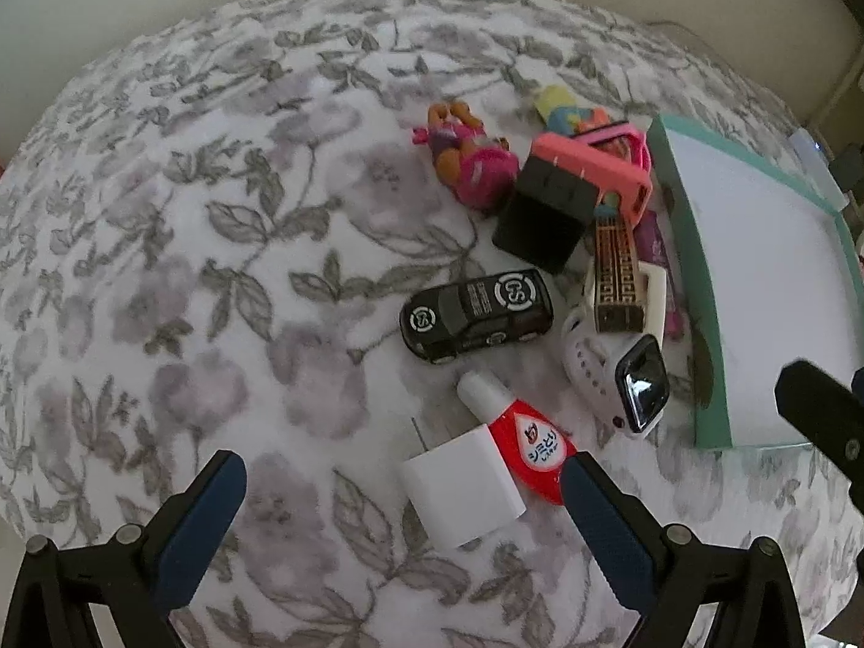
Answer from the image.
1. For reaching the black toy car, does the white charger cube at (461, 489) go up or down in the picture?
Up
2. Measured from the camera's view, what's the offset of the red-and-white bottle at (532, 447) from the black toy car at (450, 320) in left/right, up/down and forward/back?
Right by 34mm; down by 55mm; back by 16mm
